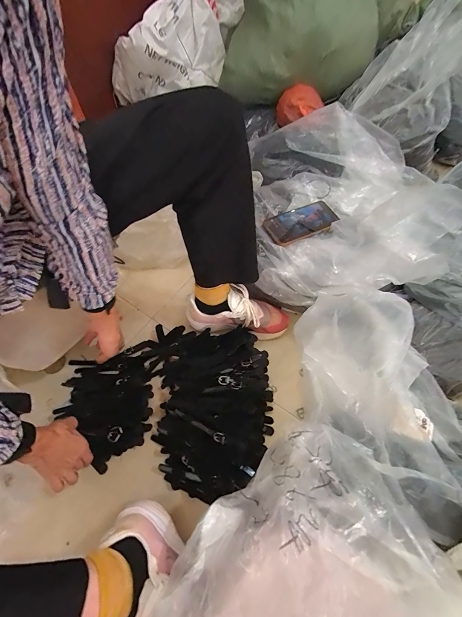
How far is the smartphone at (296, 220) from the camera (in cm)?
60.3
